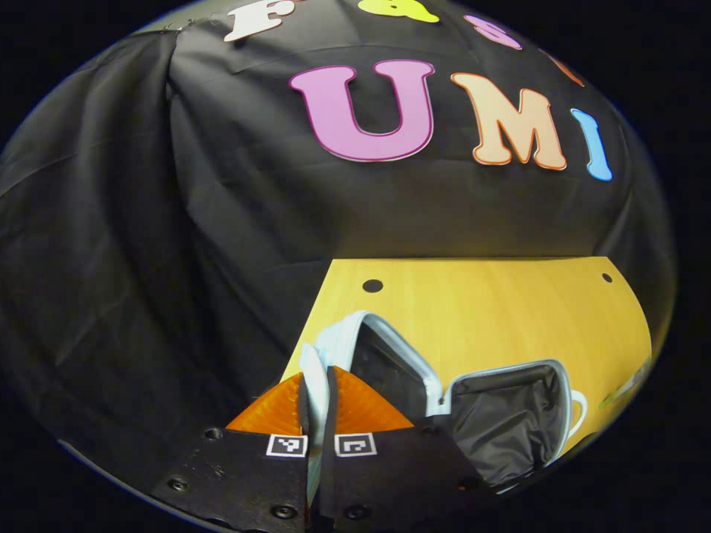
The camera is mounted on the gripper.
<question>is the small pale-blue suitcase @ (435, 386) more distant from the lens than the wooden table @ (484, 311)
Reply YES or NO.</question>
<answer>NO</answer>
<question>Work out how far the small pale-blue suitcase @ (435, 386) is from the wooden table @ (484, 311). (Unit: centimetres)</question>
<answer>26.7 cm</answer>
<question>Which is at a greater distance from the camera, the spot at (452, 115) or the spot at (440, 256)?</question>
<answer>The spot at (440, 256)</answer>
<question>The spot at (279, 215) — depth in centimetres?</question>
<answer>63.1 cm</answer>
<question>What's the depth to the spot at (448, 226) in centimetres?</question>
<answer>58.9 cm</answer>
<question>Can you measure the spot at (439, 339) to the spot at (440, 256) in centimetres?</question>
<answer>30.3 cm</answer>
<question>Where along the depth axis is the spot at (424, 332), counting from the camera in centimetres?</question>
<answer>46.3 cm</answer>
